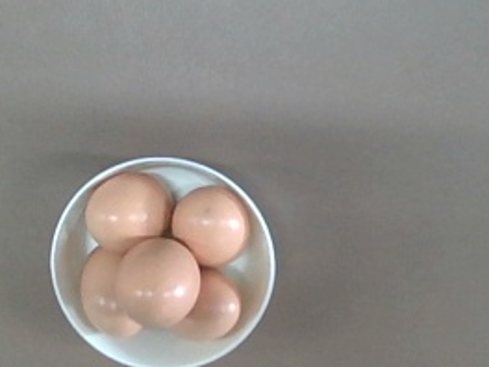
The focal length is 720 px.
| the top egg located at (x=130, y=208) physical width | 4.6 centimetres |
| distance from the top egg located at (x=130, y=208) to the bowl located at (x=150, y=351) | 8.5 centimetres |
